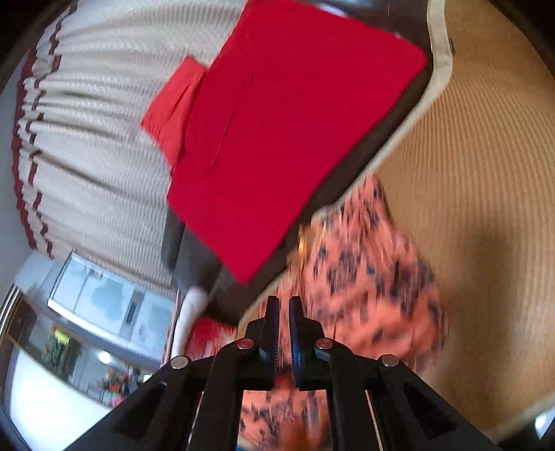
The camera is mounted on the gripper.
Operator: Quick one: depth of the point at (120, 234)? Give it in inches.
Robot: Relative to the camera, the point at (120, 234) sits at a depth of 43 in.
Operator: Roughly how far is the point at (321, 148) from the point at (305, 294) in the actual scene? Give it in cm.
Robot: Taking depth into account, the point at (321, 148) and the point at (305, 294) are 32 cm apart.
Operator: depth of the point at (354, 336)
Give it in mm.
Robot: From the lens, the point at (354, 336) is about 231 mm away.
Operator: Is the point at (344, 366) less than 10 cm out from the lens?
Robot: Yes
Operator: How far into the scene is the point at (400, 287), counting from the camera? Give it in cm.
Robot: The estimated depth of the point at (400, 287) from the camera is 21 cm.
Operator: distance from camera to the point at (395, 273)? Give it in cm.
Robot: The point at (395, 273) lies at roughly 23 cm from the camera.
